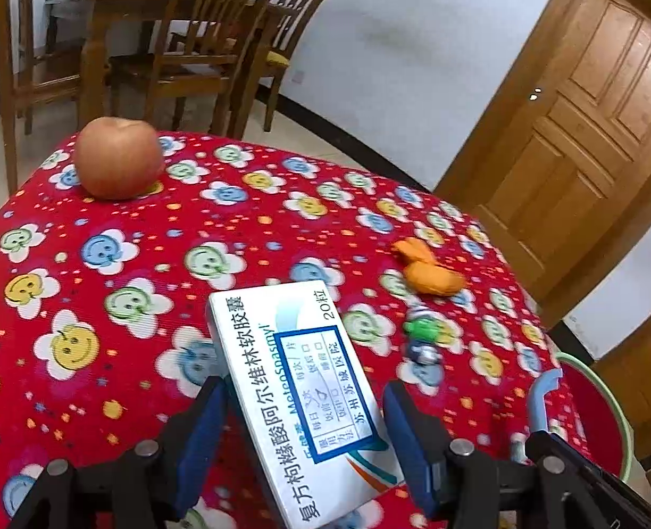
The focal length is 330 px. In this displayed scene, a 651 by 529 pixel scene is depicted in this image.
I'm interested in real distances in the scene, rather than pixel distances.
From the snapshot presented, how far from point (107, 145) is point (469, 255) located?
1.229 feet

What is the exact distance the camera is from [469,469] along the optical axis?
6.2cm

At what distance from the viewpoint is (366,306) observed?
0.231 meters

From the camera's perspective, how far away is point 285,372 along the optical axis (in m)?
0.105

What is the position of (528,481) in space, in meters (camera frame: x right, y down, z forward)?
(0.054, 0.053, 0.058)

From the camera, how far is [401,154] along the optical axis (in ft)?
5.656

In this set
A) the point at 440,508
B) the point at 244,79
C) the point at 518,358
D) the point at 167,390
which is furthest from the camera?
the point at 244,79

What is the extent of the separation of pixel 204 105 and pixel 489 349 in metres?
2.092

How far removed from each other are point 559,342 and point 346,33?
211.6cm

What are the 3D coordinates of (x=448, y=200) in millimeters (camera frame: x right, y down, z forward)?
(686, -365, 1718)

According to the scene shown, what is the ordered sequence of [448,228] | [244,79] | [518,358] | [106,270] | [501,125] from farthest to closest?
[501,125]
[244,79]
[448,228]
[518,358]
[106,270]

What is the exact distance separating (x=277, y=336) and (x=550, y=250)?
192.3cm

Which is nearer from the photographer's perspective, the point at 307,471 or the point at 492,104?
the point at 307,471

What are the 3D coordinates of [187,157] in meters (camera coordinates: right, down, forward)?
(-0.133, -0.108, 0.290)

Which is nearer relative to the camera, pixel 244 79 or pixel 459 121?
pixel 244 79

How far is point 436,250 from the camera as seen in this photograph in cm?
33.4

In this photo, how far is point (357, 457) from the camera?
0.316 ft

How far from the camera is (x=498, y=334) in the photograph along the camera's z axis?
0.891ft

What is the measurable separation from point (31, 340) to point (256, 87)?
4.719 ft

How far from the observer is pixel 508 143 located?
1.511 m

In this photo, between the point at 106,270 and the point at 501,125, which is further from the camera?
the point at 501,125

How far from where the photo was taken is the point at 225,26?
86.6 centimetres

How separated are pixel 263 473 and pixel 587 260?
75.81 inches
